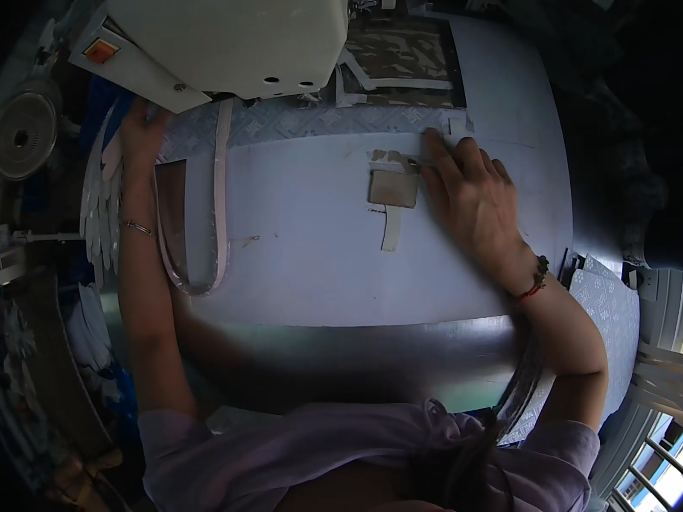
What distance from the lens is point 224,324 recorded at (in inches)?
12.06

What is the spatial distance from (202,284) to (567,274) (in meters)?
0.476

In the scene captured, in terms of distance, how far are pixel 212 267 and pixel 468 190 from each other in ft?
0.938

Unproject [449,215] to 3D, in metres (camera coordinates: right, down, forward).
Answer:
(0.106, -0.040, 0.243)

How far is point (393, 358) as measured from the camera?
29.0cm

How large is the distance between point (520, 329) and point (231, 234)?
1.250ft

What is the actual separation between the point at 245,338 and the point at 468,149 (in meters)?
0.334

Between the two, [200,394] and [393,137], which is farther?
[200,394]

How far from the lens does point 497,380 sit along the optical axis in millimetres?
284

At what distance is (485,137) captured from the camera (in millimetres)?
254

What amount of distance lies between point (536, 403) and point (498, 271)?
23.8cm

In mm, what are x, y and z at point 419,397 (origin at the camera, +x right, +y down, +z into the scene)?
(97, 181, 291)

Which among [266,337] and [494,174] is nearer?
[494,174]

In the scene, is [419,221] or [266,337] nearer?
[419,221]

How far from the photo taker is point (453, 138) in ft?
0.844

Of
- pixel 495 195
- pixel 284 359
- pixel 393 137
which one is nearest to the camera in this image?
pixel 495 195

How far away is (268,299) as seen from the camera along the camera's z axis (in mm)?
297

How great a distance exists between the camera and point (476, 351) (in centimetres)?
28.2

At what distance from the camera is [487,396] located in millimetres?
286

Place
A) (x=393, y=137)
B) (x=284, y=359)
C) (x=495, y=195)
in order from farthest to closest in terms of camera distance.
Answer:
(x=284, y=359) > (x=393, y=137) > (x=495, y=195)

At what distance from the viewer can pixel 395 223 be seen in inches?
10.74

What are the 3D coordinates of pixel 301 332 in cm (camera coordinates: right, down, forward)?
(-4.8, 8.9, 29.6)

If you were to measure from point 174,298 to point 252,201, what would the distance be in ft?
0.600
